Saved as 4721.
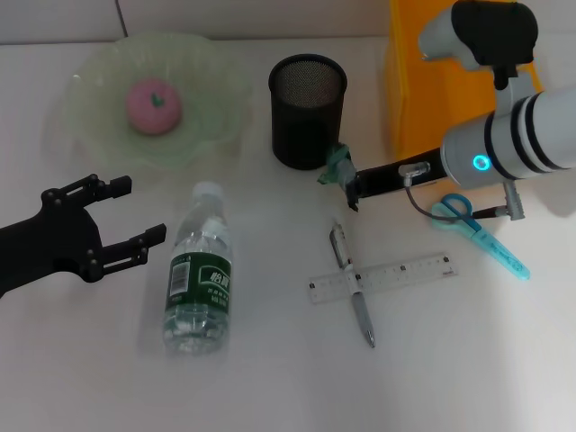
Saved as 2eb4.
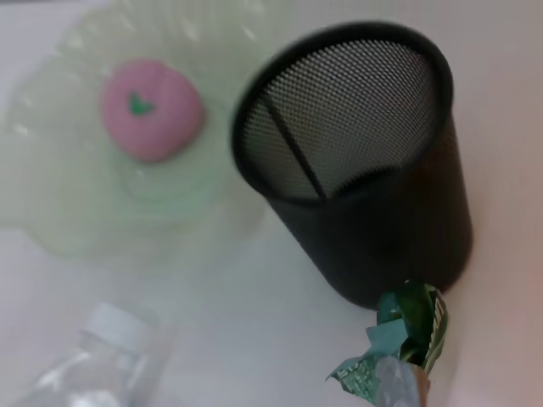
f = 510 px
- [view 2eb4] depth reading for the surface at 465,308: 0.232 m
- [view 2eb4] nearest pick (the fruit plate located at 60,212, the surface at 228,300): The surface at 228,300
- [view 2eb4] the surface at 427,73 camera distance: 0.183 m
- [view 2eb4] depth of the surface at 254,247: 0.292 m
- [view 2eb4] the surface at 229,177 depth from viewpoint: 0.324 m
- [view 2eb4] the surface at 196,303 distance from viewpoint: 0.287 m
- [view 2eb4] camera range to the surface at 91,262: 0.335 m
